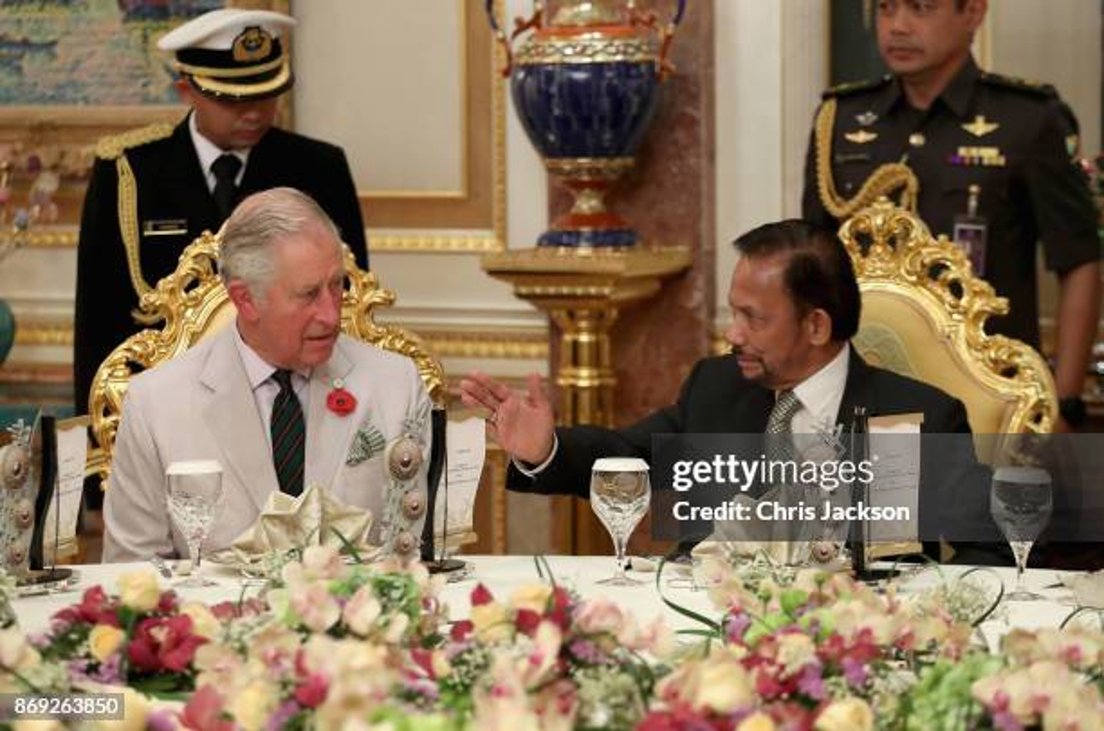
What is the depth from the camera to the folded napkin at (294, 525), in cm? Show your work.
Edge pixels: (234, 540), (371, 529)
True size across the line of sight ≈ 18.6 cm
Size in pixels = √((371 − 234)² + (540 − 529)²) = 137 px
Focal length ≈ 4140 px
Depth = focal length × true size ÷ size in pixels = 4140 × 18.6 ÷ 137 = 562.1 cm
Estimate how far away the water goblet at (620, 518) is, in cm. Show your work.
Edge pixels: (620, 457), (620, 585)
True size across the line of sight ≈ 17.0 cm
Size in pixels = 585 − 457 = 128 px
Depth = focal length × true size ÷ size in pixels = 4140 × 17.0 ÷ 128 = 549.8 cm
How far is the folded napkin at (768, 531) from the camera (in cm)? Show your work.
Edge pixels: (696, 545), (837, 560)
True size across the line of sight ≈ 18.1 cm
Size in pixels = √((837 − 696)² + (560 − 545)²) = 142 px
Depth = focal length × true size ÷ size in pixels = 4140 × 18.1 ÷ 142 = 527.7 cm
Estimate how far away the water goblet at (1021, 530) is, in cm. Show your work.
Edge pixels: (1021, 466), (1021, 599)
True size across the line of sight ≈ 17.1 cm
Size in pixels = 599 − 466 = 133 px
Depth = focal length × true size ÷ size in pixels = 4140 × 17.1 ÷ 133 = 532.3 cm
